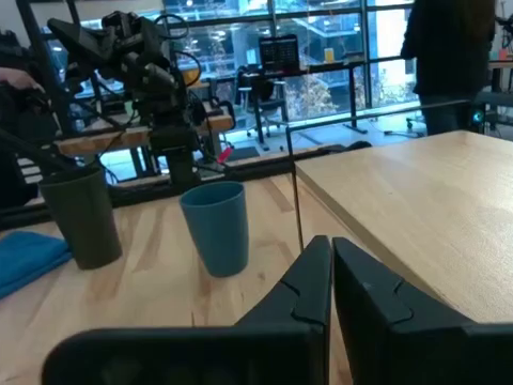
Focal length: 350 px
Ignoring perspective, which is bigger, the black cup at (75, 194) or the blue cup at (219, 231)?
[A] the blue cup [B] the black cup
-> B
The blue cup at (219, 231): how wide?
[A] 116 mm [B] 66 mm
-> B
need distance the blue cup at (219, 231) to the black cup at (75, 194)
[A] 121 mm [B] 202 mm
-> B
